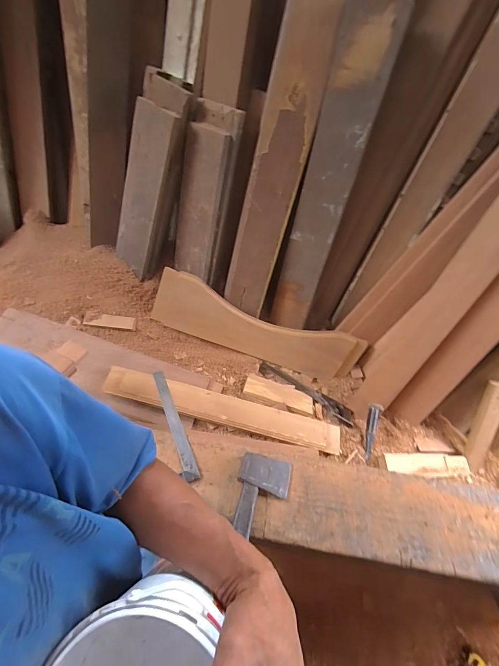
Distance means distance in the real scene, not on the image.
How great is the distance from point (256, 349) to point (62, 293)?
2.136 ft

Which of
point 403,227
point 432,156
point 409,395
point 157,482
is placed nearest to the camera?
point 157,482

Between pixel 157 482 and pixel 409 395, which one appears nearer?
pixel 157 482

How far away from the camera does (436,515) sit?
0.705 m

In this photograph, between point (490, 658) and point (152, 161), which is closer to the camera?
point (152, 161)

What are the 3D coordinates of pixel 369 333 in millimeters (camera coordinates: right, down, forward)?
(418, 3, 1151)

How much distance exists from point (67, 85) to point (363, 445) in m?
1.289

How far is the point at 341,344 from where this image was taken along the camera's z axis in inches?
44.22

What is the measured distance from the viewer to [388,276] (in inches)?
40.58

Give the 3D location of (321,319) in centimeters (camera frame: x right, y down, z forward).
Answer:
(26.8, -5.0, 122.6)

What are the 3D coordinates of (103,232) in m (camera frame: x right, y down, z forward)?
(-0.505, -0.350, 1.148)

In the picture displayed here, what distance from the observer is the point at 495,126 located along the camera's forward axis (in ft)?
2.544

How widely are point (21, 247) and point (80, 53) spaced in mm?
615

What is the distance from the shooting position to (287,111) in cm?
78.9

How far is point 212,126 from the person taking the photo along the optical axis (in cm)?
80.9

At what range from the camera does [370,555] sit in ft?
2.121

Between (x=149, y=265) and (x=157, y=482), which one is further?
(x=149, y=265)

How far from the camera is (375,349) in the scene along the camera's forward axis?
1.165 metres

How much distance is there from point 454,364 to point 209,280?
805 mm

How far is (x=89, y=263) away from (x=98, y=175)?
277mm

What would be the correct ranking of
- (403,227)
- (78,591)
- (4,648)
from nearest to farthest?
(4,648)
(78,591)
(403,227)

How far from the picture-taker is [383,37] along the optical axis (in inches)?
26.11

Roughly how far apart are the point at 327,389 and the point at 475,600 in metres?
0.783
